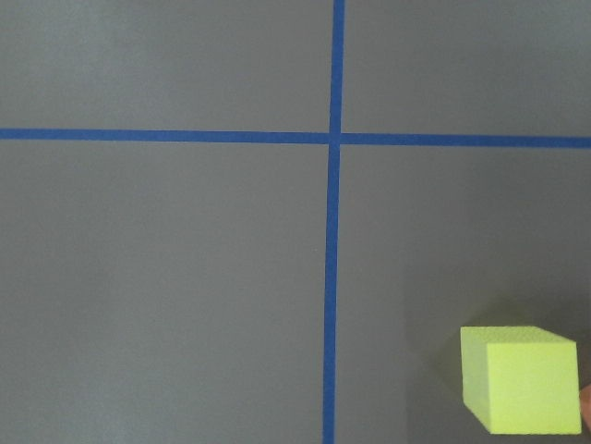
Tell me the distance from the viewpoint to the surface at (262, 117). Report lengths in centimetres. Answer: 37.8 centimetres
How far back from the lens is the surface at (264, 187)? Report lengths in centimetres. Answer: 37.5 centimetres
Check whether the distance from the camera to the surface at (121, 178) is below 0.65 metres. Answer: yep
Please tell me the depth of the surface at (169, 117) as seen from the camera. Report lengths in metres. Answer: 0.384 metres
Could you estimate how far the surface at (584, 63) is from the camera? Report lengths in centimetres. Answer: 35.9 centimetres
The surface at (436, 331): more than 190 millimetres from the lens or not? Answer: yep
